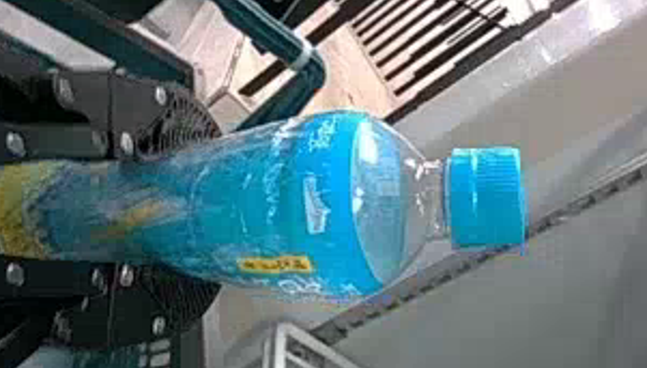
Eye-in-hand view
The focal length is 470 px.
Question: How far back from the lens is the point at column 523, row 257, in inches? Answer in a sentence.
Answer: It's 11.4 inches away.

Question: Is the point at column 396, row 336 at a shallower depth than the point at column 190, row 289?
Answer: No.

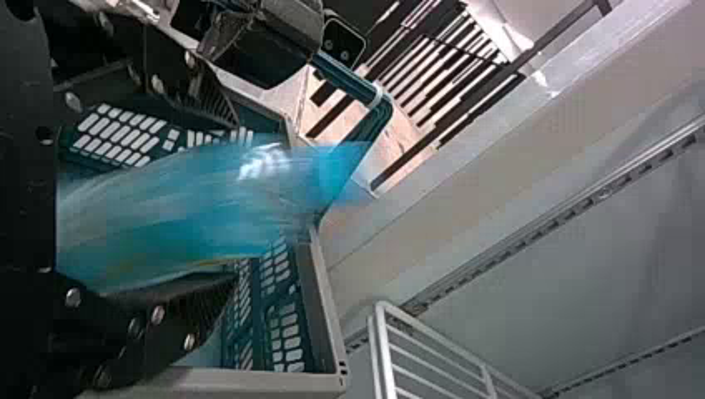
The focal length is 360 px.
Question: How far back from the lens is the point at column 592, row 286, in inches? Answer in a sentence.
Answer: It's 13.0 inches away.

